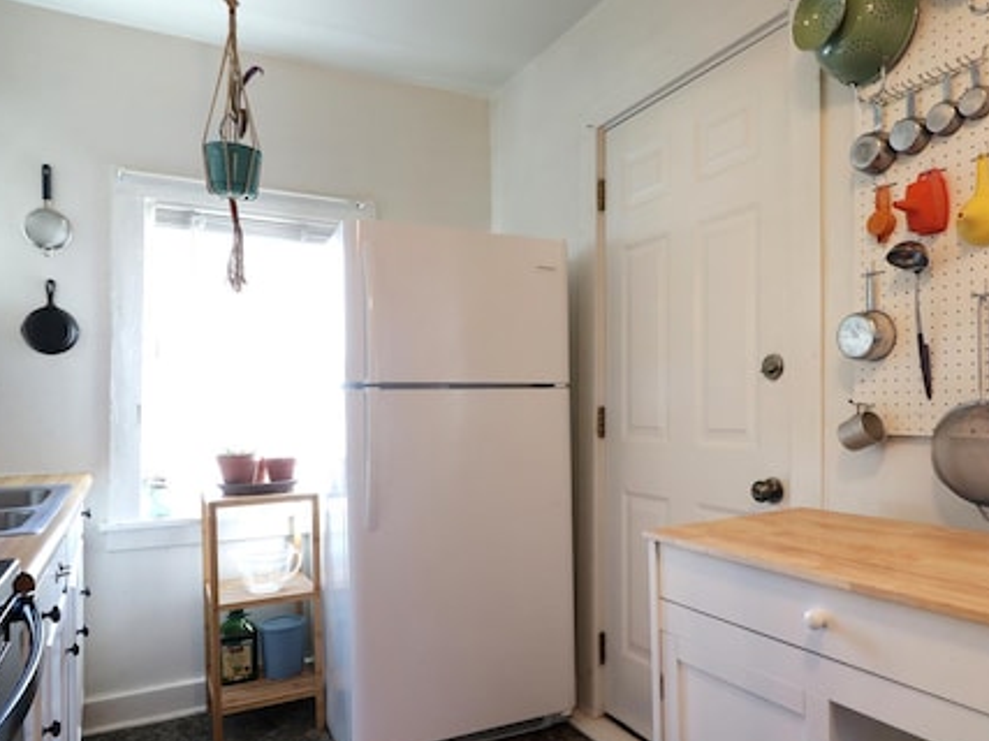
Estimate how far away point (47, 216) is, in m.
2.293
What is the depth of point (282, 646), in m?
2.416
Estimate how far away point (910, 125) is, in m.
1.361
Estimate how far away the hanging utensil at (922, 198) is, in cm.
131.4
